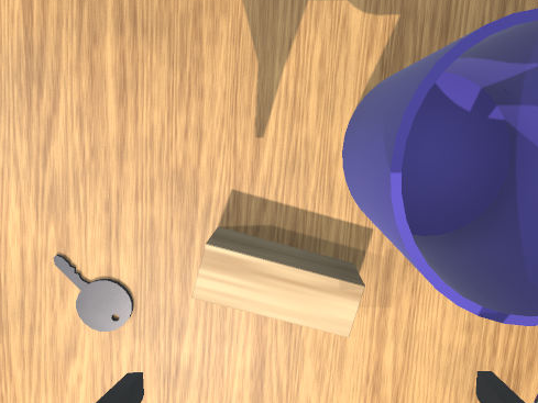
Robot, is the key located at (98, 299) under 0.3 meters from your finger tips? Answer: yes
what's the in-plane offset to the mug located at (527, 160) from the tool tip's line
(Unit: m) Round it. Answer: right by 0.10 meters and up by 0.05 meters
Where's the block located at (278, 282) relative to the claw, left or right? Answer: left
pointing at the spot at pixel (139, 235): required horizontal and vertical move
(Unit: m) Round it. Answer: left by 0.09 meters and up by 0.01 meters
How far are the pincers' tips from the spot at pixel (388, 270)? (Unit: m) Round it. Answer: around 0.13 meters
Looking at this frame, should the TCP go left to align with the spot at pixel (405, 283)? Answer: no
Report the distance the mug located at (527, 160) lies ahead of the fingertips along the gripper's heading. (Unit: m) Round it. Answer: around 0.11 meters
